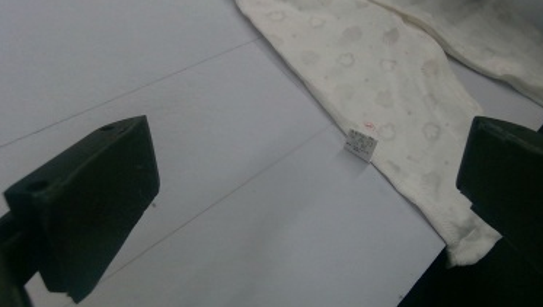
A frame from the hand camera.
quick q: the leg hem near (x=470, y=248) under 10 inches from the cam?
yes
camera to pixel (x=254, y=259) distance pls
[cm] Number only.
16.8
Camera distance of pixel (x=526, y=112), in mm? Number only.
265
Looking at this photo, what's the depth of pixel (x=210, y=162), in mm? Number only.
191
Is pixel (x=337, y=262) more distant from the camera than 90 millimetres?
yes
